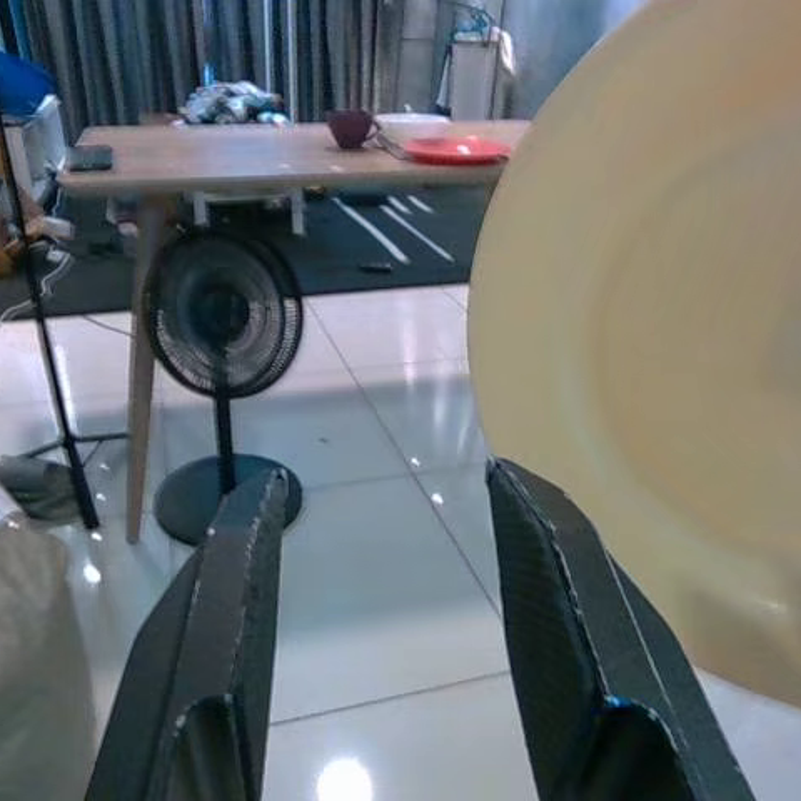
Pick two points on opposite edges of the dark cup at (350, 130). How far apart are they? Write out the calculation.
Physical span: about 8.5 cm
Opposite edges: (331, 130), (377, 130)
Span in pixels = 377 - 331 = 46 px
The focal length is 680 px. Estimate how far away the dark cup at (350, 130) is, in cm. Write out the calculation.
Depth = focal length * physical span / span in pixels = 680 * 8.5 / 46 = 125.7 cm
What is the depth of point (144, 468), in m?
1.231
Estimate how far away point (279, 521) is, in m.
0.104
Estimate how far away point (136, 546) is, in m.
1.262
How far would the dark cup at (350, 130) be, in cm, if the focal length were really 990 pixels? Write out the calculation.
Depth = focal length * physical span / span in pixels = 990 * 8.5 / 46 = 182.9 cm
